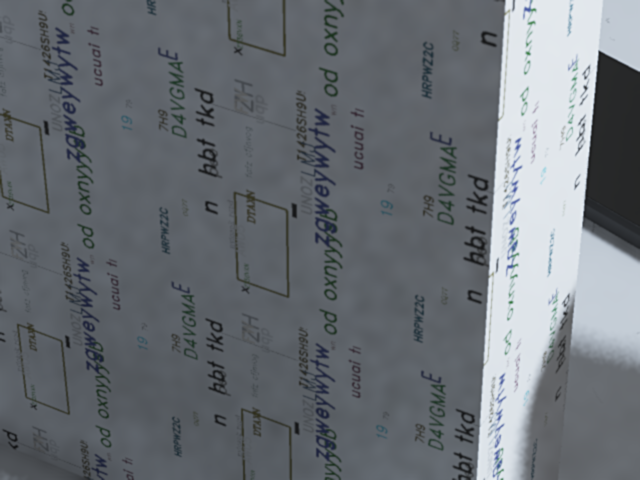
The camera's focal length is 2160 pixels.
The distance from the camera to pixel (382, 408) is 51.6 cm.
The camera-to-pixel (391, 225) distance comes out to 48.1 cm.
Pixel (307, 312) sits 51.0 cm from the camera.
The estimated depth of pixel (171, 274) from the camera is 52.6 cm.
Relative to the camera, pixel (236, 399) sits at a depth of 54.1 cm.
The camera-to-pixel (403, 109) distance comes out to 46.0 cm.
